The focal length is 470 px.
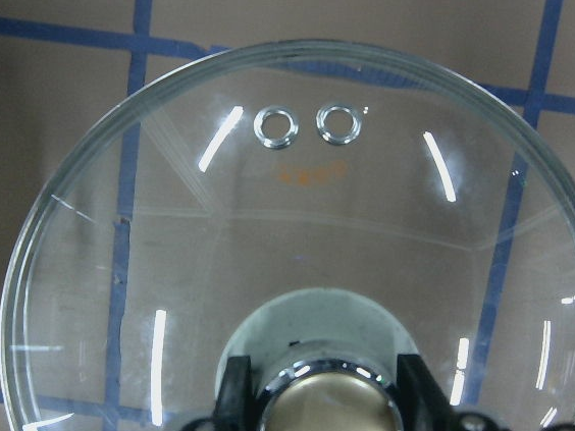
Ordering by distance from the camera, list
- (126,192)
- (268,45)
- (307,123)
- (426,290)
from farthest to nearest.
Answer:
1. (426,290)
2. (126,192)
3. (307,123)
4. (268,45)

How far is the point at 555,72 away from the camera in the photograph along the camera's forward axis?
10.84 inches

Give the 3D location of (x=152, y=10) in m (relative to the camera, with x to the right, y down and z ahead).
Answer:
(-0.078, -0.118, 0.272)

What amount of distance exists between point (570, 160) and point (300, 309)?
22.8cm

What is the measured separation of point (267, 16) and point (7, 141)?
6.83 inches

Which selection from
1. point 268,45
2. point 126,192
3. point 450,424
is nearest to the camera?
point 450,424

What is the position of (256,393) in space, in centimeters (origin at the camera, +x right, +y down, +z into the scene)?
(-0.9, 5.2, 13.9)

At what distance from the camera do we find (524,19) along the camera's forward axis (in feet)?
0.887

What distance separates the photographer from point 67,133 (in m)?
0.285

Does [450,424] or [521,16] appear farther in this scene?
[521,16]

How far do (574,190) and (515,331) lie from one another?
0.392 ft

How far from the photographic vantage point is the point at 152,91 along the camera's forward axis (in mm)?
154

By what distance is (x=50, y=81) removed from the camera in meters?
0.280

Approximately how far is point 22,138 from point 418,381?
0.872ft

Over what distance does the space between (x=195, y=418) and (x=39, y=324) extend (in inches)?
3.37

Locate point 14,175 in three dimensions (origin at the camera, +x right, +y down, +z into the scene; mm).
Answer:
(-167, -24, 290)

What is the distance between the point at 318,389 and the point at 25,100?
0.252 meters

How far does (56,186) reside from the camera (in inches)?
5.94

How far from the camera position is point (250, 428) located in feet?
0.435

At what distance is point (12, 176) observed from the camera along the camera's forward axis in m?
0.291

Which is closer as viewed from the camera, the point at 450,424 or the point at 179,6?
the point at 450,424

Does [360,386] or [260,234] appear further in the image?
[260,234]

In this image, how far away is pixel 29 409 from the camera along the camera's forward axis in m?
0.163
